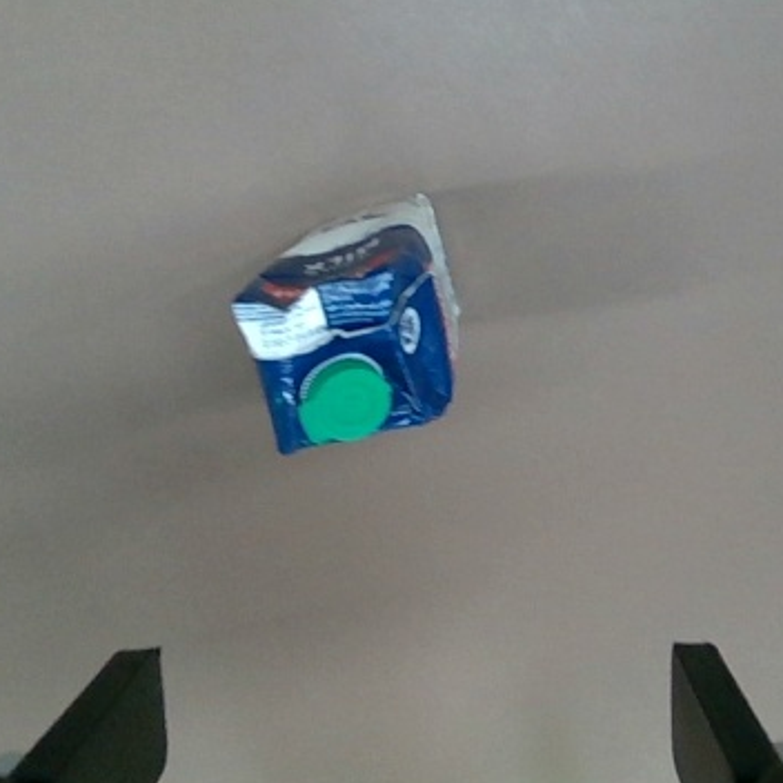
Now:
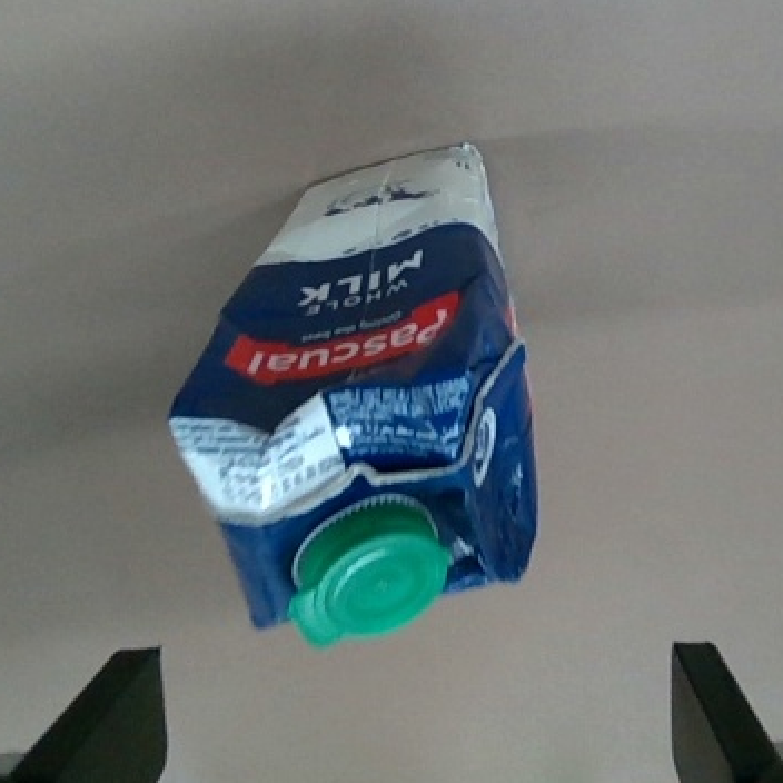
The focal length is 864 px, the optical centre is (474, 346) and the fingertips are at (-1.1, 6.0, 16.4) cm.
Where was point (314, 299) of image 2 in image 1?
[313, 269]
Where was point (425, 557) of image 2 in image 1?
[377, 387]
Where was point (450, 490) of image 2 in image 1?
[385, 342]
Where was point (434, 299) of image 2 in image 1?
[381, 253]
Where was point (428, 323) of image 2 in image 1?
[376, 261]
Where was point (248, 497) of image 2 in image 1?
[275, 343]
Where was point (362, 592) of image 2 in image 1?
[340, 406]
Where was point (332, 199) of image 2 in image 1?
[326, 229]
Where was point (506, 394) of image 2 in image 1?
[423, 302]
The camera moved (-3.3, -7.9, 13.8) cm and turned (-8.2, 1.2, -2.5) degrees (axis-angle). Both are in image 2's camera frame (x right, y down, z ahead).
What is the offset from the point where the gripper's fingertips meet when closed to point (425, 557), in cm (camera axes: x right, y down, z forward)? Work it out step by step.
In image 1: (377, 387)
Lens distortion: small
Without the rotation = (377, 387) rotated by (8.2, -1.2, 2.5) degrees = (359, 258)
Disparity in y = 258 - 557 = -299 px
Pixels from centre = 258 - 346 = -88 px
Depth = (focal length * move down - pixels from centre * move ahead) / disparity = (864 * (-7.9) - (-88) * 13.8) / (-299) = (-6825.6 - (-1214.4)) / (-299) = -5611.2 / (-299) = 18.8 cm
Right of the camera = (x - centre x) * depth / focal length = (425 - 474) * 18.8 / 864 = -1.1 cm
Down from the camera = (y - centre y) * depth / focal length = (557 - 346) * 18.8 / 864 = 4.6 cm
From the fingertips = (right, down, depth) - fingertips = (-1.1, 4.6, 18.8) - (-1.1, 6.0, 16.4) = (0.0, -1.4, 2.4) cm
Between the fingers? no
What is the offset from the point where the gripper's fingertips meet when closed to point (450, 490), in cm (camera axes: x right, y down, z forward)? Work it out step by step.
In image 1: (385, 342)
Lens distortion: small
Without the rotation = (385, 342) rotated by (8.2, -1.2, 2.5) degrees = (369, 213)
Disparity in y = 213 - 490 = -277 px
Pixels from centre = 213 - 346 = -133 px
Depth = (focal length * move down - pixels from centre * move ahead) / disparity = (864 * (-7.9) - (-133) * 13.8) / (-277) = (-6825.6 - (-1835.4)) / (-277) = -4990.2 / (-277) = 18.0 cm
Right of the camera = (x - centre x) * depth / focal length = (450 - 474) * 18.0 / 864 = -0.5 cm
Down from the camera = (y - centre y) * depth / focal length = (490 - 346) * 18.0 / 864 = 3.0 cm
From the fingertips = (right, down, depth) - fingertips = (-0.5, 3.0, 18.0) - (-1.1, 6.0, 16.4) = (0.6, -3.0, 1.6) cm
Between the fingers? no
